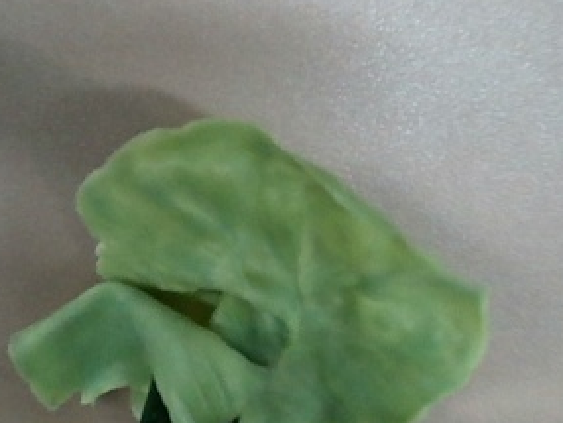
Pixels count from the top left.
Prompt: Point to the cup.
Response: I can't find the cup in this picture.

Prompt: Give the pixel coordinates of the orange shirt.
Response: I can't see the orange shirt here.

